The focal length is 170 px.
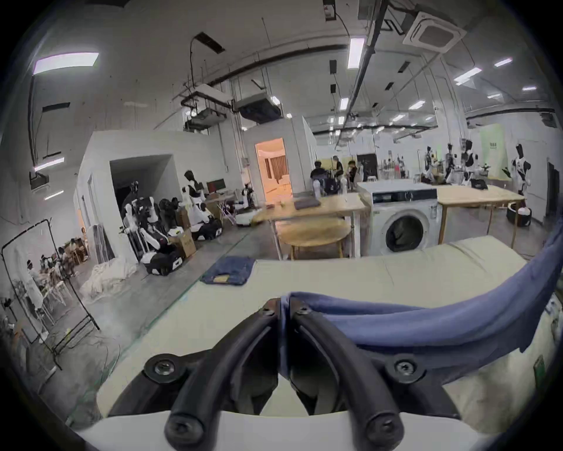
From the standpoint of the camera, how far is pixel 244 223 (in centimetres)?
373.8

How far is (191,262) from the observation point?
8.092 feet

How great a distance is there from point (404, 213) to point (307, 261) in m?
0.834

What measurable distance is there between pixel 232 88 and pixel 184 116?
1.953 m

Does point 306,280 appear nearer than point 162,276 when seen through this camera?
Yes

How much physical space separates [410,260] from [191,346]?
1031 mm

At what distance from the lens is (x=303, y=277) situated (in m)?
0.773

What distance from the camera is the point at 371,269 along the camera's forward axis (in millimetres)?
710

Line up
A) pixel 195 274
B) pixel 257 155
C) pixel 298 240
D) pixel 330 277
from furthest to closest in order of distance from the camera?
pixel 257 155, pixel 195 274, pixel 298 240, pixel 330 277

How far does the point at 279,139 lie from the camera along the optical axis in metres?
5.706

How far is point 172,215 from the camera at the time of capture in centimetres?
364.5

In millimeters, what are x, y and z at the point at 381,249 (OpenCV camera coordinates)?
(798, 185, 1183)

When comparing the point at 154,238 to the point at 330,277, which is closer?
the point at 330,277

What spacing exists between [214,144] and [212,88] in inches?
110.15

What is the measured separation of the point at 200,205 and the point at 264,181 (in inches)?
145.08

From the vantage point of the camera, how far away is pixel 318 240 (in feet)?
4.835

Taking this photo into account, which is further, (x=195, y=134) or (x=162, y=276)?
(x=195, y=134)

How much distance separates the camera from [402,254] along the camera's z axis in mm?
754

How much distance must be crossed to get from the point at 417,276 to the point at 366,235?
73.7cm

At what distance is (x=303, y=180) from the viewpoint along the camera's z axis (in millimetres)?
5956

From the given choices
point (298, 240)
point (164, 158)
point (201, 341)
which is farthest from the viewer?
point (164, 158)

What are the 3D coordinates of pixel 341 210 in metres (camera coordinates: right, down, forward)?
(0.450, -0.119, 1.214)

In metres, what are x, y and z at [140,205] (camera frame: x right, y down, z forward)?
(-2.218, -0.321, 2.009)
